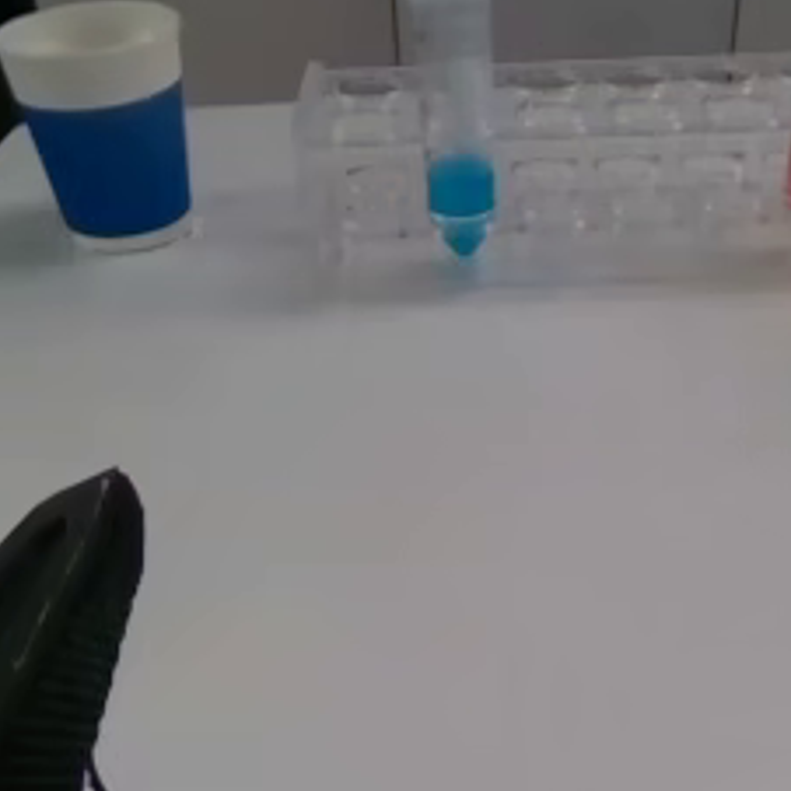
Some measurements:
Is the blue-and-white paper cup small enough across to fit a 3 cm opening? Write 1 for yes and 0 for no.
0
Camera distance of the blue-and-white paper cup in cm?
45.3
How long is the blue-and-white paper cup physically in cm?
10.5
